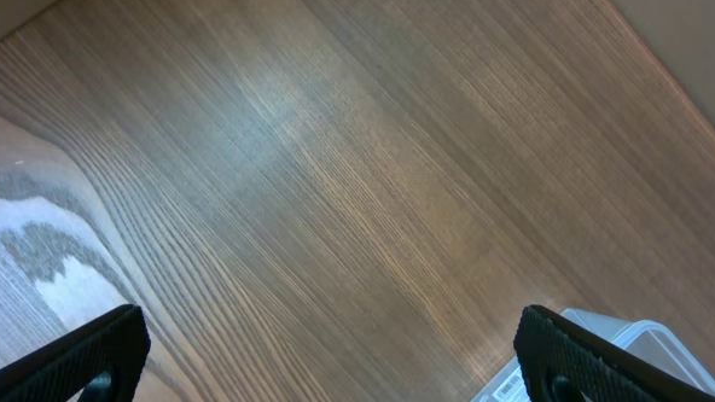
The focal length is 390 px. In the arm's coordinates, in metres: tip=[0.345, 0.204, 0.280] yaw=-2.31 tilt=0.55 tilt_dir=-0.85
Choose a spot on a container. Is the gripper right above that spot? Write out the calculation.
Container: at (644, 337)
Where the gripper would land: (314, 247)
Gap right in the picture ~ 0.262 m
Gap up in the picture ~ -0.064 m
Picture right, in the arm's axes = (cos(yaw), sin(yaw)) = (cos(-2.31), sin(-2.31)) = (-0.674, -0.739)
Picture up, in the arm's axes = (-sin(yaw), cos(yaw)) = (0.739, -0.674)
Move = gap right * picture right + gap up * picture up = 0.262 * (-0.674, -0.739) + (-0.064) * (0.739, -0.674) = (-0.224, -0.150) m
New position = tip + move = (0.345, 0.204) + (-0.224, -0.150) = (0.121, 0.054) m
Distance to move = sqrt((-0.224)**2 + (-0.150)**2) = 0.270 m
Lined up (within 0.02 m)? 0.270 >= 0.02, so no
